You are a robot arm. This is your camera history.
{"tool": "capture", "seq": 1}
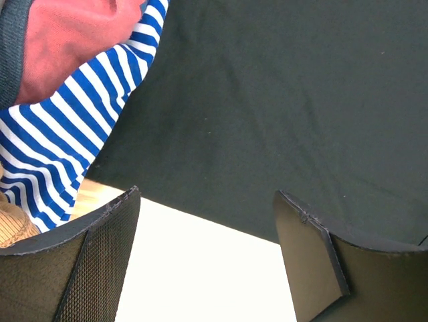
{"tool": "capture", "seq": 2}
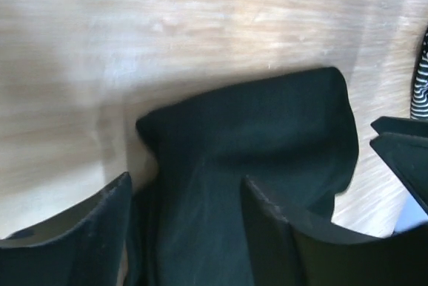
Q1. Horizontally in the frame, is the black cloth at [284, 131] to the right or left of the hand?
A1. right

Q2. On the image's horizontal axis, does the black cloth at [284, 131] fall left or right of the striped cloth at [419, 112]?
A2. left

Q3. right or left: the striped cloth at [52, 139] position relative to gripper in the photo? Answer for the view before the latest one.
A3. left

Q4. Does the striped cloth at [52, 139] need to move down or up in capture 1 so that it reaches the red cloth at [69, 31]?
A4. up

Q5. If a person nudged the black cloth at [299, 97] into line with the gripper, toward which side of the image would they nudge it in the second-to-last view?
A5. left

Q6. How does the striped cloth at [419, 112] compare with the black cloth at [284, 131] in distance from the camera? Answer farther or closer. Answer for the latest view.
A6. farther

